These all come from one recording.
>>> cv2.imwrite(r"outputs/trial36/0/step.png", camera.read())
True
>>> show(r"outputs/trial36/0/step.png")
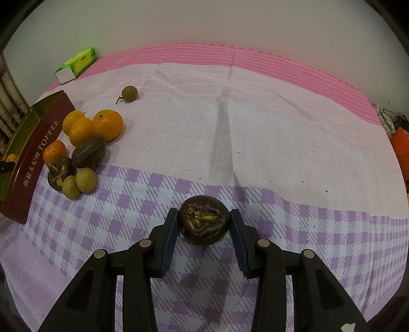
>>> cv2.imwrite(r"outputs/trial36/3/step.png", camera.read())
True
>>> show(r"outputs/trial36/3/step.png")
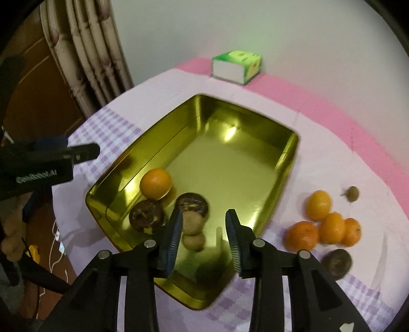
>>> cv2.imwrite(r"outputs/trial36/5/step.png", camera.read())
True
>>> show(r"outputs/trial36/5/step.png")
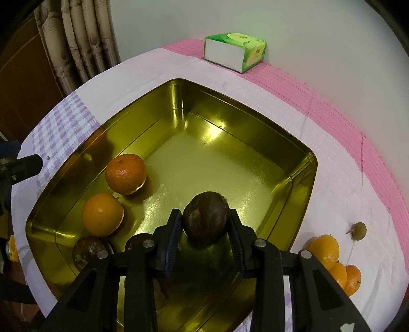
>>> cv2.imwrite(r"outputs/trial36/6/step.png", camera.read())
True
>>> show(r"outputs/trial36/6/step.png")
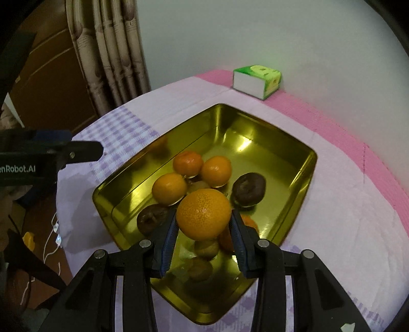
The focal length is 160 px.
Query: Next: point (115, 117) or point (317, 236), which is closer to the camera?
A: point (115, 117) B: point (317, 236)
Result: B
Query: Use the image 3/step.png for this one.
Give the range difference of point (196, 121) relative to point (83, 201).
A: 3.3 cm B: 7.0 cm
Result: B
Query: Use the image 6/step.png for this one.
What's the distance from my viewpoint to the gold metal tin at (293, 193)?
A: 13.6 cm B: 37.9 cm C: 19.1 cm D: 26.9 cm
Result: C
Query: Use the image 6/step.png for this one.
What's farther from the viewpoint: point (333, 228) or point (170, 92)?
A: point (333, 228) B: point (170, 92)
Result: B
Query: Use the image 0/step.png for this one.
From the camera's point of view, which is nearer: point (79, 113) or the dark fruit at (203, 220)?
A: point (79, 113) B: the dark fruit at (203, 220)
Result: B
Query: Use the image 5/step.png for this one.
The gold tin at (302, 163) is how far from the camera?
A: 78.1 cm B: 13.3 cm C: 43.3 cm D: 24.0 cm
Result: B
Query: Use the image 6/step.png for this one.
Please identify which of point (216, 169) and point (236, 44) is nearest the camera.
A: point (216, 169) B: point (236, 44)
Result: A
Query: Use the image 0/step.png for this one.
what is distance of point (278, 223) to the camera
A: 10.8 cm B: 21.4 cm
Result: A
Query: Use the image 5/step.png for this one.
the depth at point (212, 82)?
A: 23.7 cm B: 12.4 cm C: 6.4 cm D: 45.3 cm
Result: A
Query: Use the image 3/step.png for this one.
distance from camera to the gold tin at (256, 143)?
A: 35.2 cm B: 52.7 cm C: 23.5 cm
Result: C
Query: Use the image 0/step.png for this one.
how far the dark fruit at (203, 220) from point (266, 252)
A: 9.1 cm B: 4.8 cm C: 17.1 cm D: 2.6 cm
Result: B
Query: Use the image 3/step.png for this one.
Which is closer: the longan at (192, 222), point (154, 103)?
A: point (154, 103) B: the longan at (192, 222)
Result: B
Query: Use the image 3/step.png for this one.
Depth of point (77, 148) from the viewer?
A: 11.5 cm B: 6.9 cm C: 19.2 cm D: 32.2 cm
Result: A
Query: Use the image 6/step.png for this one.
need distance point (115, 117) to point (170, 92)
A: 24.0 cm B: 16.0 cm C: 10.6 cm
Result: B
